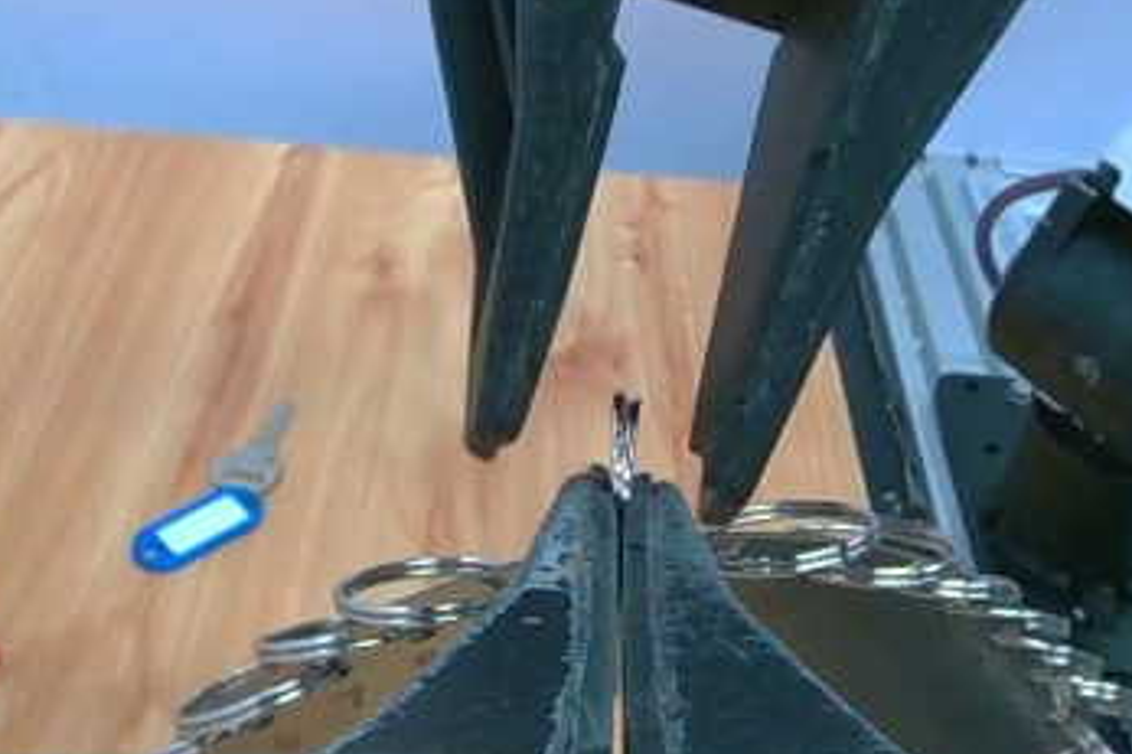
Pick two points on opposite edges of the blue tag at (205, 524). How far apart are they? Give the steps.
True size: about 4.6 cm
Edge pixels: (137, 562), (256, 496)
Size in the image = sqrt((256 - 137)^2 + (562 - 496)^2) = 136 px
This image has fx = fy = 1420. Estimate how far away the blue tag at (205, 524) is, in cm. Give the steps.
Distance from the camera = focal length * true size / size in the image = 1420 * 4.6 / 136 = 48.0 cm
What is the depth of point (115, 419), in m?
0.54
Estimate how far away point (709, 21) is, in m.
0.74
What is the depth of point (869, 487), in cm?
56.4
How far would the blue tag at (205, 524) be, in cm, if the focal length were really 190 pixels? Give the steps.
Distance from the camera = focal length * true size / size in the image = 190 * 4.6 / 136 = 6.4 cm
